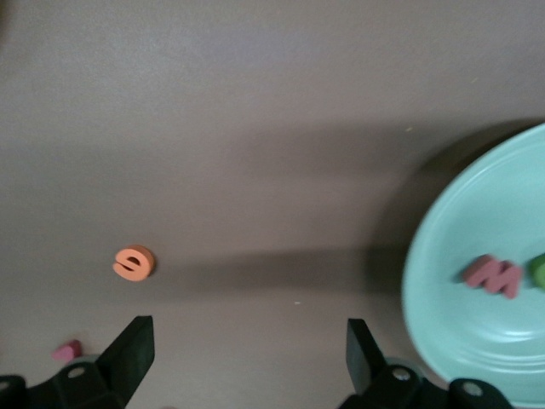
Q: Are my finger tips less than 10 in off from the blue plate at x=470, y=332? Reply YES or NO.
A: YES
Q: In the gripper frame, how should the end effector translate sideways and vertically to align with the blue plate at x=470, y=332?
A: right: 5.9 in and down: 1.5 in
